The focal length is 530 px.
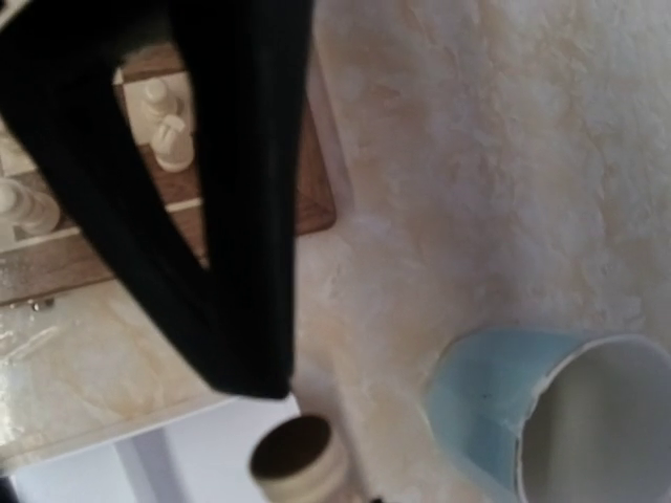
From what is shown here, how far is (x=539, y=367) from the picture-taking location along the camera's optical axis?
0.181 m

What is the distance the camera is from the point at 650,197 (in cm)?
31.7

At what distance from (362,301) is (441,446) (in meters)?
0.082

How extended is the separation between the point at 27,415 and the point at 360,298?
0.176m

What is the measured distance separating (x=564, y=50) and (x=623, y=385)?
213 mm

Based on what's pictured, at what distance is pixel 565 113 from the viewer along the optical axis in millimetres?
306

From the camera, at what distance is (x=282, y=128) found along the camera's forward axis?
0.070 meters

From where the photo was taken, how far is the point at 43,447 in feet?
0.767

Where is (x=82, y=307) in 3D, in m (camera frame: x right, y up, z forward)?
(-0.119, -0.027, 0.243)

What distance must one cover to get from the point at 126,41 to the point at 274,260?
0.124 ft

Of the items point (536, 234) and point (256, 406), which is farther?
point (536, 234)

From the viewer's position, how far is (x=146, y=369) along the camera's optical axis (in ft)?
0.812

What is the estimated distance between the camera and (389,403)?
272 millimetres

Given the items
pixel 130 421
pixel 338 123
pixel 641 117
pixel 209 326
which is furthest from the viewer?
pixel 641 117

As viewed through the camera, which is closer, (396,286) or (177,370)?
(177,370)

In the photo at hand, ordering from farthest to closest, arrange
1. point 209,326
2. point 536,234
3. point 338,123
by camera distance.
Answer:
1. point 536,234
2. point 338,123
3. point 209,326

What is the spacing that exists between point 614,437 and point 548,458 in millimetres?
41

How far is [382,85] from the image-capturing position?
11.10 inches

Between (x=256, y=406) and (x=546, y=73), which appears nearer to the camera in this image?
(x=256, y=406)

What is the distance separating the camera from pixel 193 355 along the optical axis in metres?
0.091

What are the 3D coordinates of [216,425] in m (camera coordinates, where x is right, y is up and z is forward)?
(-0.056, -0.085, 0.251)

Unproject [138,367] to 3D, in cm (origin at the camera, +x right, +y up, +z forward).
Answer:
(-9.2, -5.6, 24.7)

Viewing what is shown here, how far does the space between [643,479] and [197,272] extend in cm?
20.1
